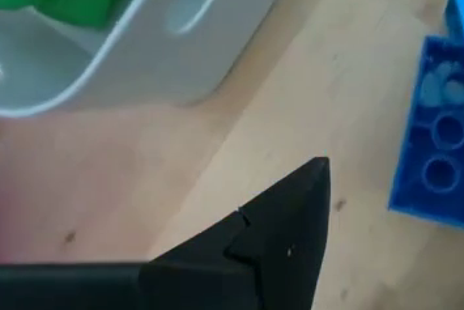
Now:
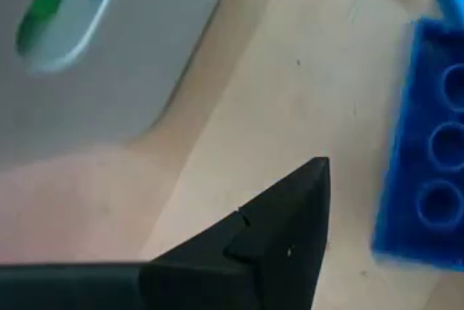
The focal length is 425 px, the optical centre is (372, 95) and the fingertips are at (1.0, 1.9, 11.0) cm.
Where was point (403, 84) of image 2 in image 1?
[415, 82]
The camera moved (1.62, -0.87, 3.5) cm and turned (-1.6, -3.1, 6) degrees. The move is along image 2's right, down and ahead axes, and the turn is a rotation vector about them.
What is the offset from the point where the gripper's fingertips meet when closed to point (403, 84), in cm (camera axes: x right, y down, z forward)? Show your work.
Match in image 1: (415, 82)
Lens distortion: small
With the camera's turn undone = (415, 82) rotated by (1.6, 3.1, -6) degrees = (436, 64)
Shift in x = 436 − 403 = 33 px
Pixels from centre = 436 − 372 = 64 px
Depth = (focal length × move right − pixels from centre × move ahead) / shift = (425 × 1.62 − 64 × 3.5) / 33 = (688.5 − 224) / 33 = 464.5 / 33 = 14.1 cm
Right of the camera = (x − centre x) × depth / focal length = (403 − 372) × 14.1 / 425 = 1.0 cm
Down from the camera = (y − centre y) × depth / focal length = (84 − 95) × 14.1 / 425 = -0.4 cm
From the fingertips = (right, down, depth) − fingertips = (1.0, -0.4, 14.1) − (1.0, 1.9, 11.0) = (0.0, -2.3, 3.1) cm
Would closing now pinch that exact spot? no
